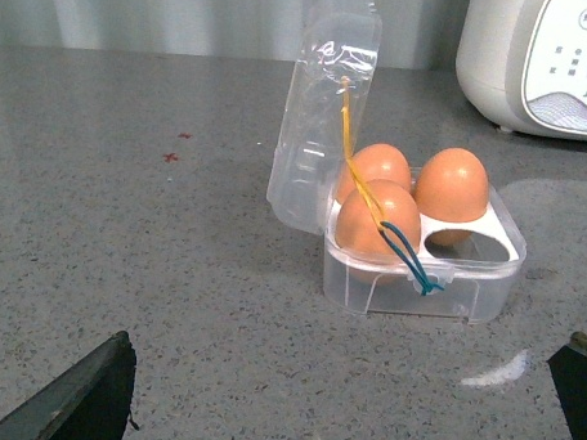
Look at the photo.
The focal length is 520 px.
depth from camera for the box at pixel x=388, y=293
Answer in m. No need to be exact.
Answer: 0.24
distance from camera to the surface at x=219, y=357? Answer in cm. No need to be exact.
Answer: 22
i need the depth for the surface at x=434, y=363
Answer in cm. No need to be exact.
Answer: 23
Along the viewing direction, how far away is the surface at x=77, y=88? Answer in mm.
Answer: 558
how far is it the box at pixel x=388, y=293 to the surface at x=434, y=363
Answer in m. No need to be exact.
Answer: 0.04
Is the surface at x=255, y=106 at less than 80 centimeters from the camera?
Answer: Yep.
